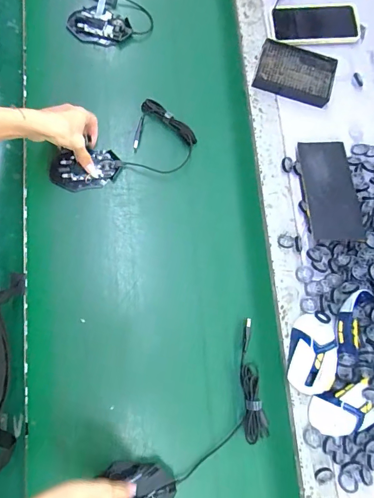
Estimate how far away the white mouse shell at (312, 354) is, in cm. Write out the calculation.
Endpoints: (312, 313), (312, 395)
Actual size ≈ 12.7 cm
Apparent size = 395 − 313 = 82 px
Focal length ≈ 360 px
Distance from the camera = focal length × actual size / apparent size = 360 × 12.7 / 82 = 55.8 cm
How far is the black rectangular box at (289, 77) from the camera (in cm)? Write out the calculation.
Endpoints: (258, 62), (332, 85)
Actual size ≈ 14.2 cm
Apparent size = √((332 − 258)² + (85 − 62)²) = 77 px
Distance from the camera = focal length × actual size / apparent size = 360 × 14.2 / 77 = 66.4 cm
